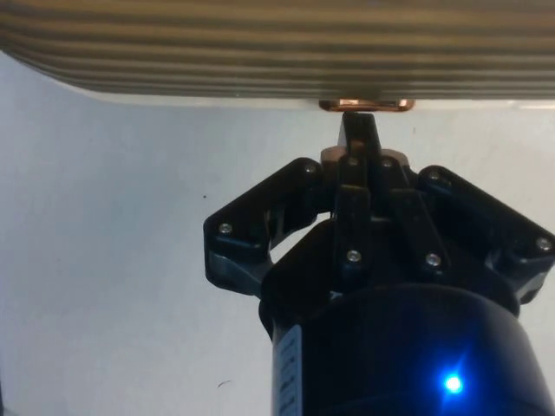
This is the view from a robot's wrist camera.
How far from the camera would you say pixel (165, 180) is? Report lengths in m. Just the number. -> 0.430
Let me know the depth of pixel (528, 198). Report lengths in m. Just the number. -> 0.436
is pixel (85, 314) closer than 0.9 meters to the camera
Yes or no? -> Yes
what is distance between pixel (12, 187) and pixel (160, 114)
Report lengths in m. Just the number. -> 0.142
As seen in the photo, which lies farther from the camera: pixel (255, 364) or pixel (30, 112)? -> pixel (255, 364)
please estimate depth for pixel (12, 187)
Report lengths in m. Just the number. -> 0.434
